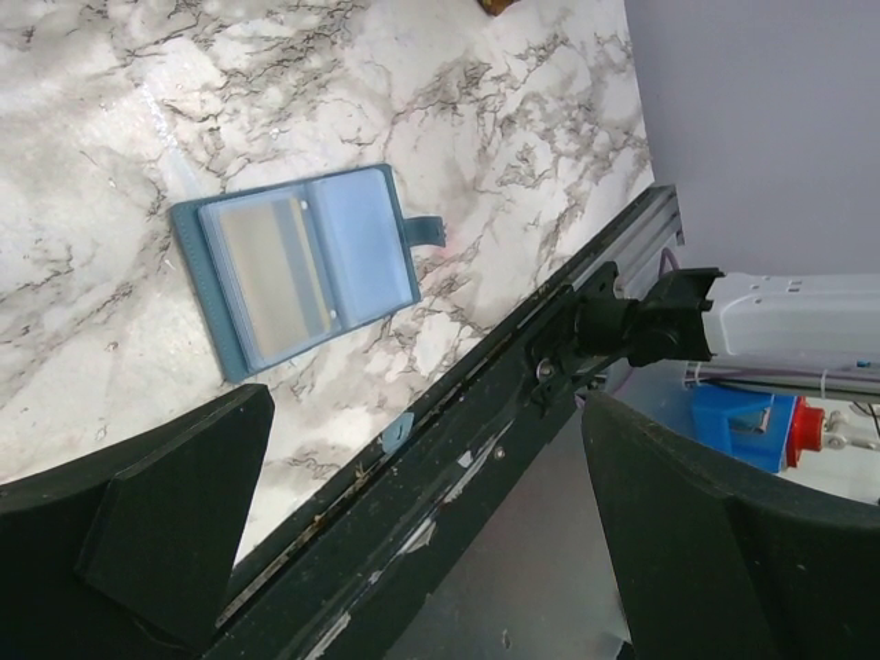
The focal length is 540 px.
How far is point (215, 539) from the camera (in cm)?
11.5
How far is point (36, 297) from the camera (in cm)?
24.4
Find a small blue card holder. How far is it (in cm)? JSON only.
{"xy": [300, 261], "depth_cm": 33.0}
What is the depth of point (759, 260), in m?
0.743
